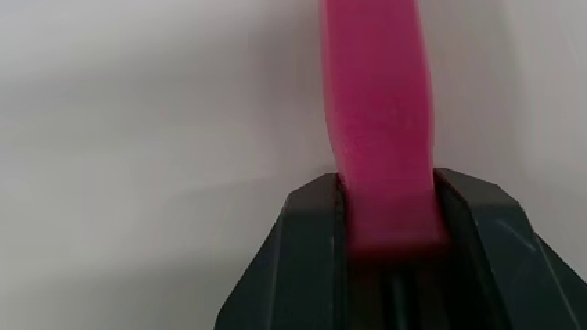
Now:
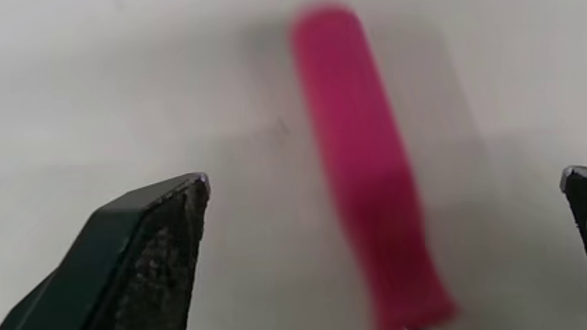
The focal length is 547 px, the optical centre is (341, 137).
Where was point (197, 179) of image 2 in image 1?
on the gripper
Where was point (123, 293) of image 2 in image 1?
on the gripper
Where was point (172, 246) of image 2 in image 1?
on the gripper
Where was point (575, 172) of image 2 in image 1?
on the gripper
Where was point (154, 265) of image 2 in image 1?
on the gripper
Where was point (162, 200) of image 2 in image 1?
on the gripper
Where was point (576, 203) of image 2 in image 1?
on the gripper
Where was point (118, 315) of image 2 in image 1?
on the gripper
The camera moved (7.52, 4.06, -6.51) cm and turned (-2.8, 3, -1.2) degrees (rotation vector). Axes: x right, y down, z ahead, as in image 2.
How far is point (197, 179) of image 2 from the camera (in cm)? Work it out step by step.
Match in image 1: it moves with the camera, so can't triangulate
Depth by eye ≈ 9.8 cm
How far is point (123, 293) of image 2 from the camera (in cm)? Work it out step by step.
Match in image 1: it moves with the camera, so can't triangulate
Depth by eye ≈ 6.4 cm
